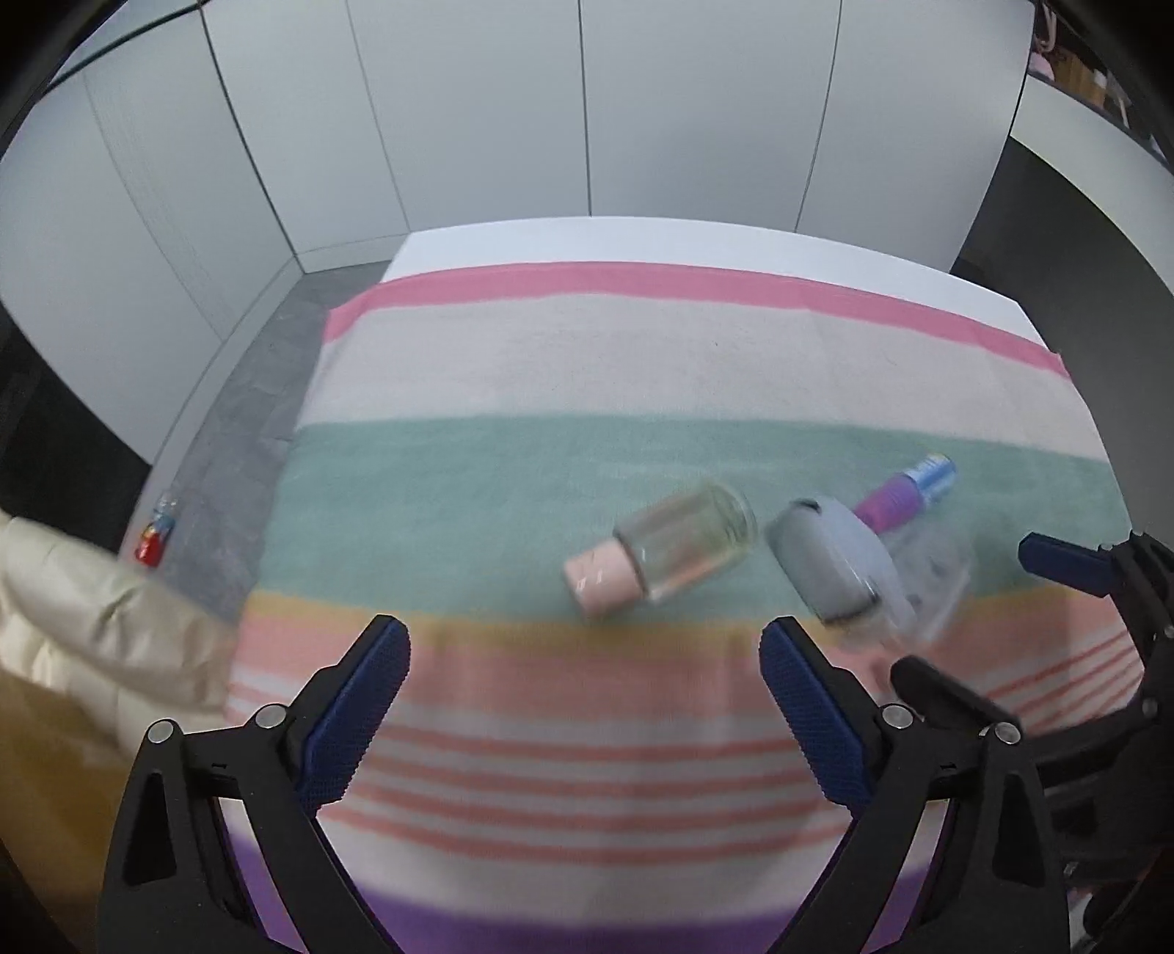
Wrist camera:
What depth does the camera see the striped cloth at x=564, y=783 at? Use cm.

About 12 centimeters

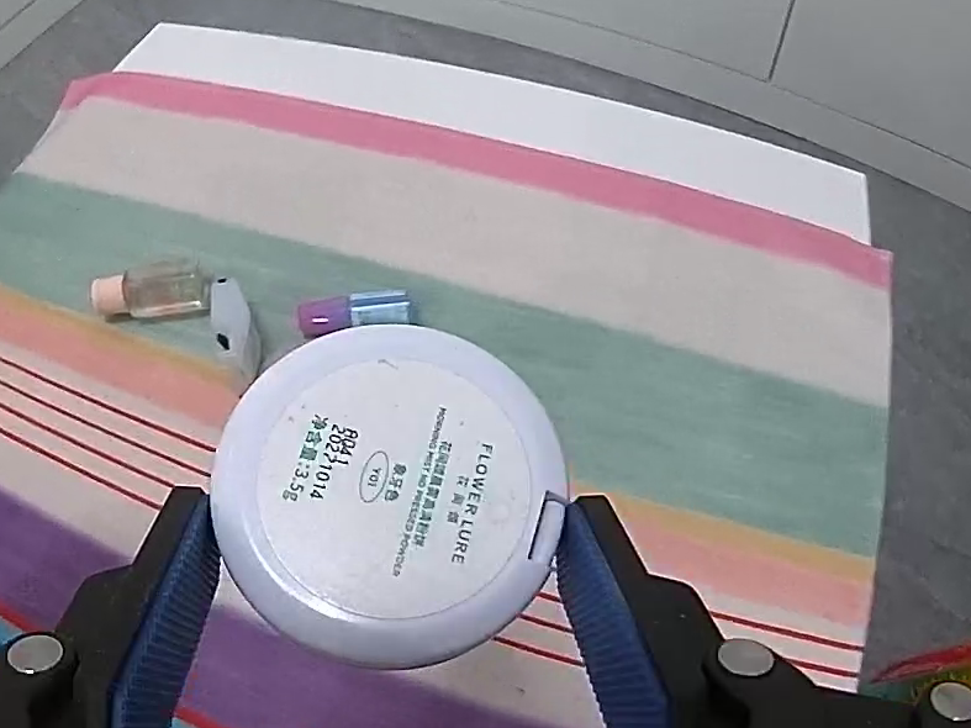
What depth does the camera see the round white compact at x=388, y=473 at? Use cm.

About 11 centimeters

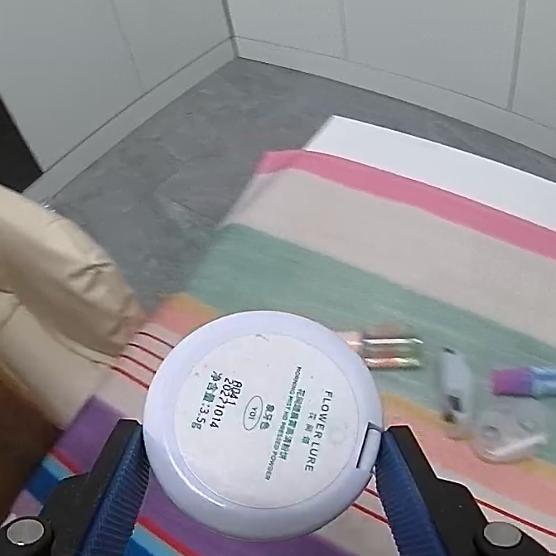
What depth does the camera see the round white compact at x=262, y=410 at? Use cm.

About 11 centimeters

